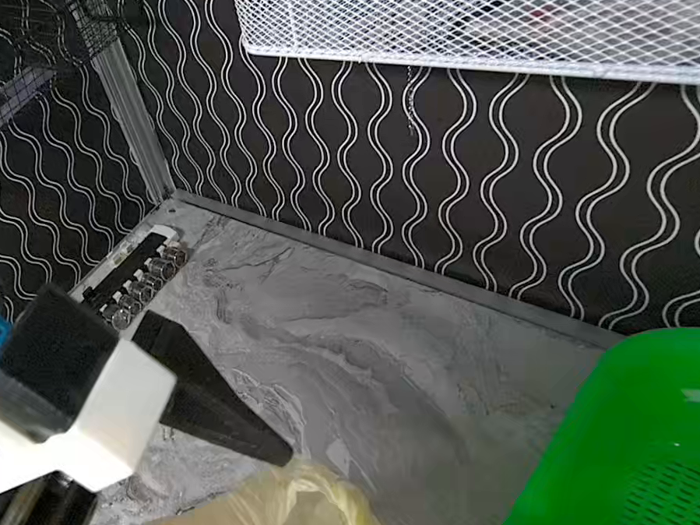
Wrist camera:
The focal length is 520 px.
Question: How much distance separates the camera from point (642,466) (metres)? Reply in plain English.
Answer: Depth: 0.505 metres.

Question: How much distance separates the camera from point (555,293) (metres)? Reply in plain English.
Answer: Depth: 0.646 metres.

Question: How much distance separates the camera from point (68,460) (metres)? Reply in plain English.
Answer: Depth: 0.120 metres.

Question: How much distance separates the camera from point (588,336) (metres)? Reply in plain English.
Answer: Depth: 0.615 metres.

